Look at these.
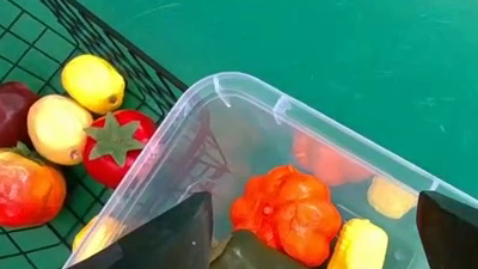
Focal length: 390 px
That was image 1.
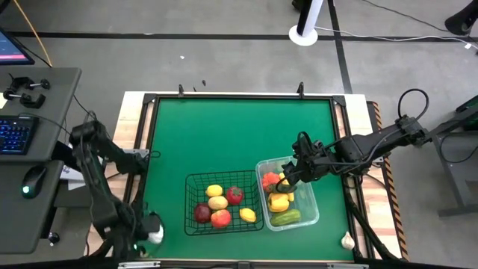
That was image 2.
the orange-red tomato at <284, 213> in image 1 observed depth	246 millimetres
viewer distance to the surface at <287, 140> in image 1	212 millimetres
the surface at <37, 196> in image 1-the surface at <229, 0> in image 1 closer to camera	the surface at <37, 196> in image 1
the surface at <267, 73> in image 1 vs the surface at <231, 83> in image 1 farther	the surface at <267, 73> in image 1
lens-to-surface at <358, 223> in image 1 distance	266 millimetres
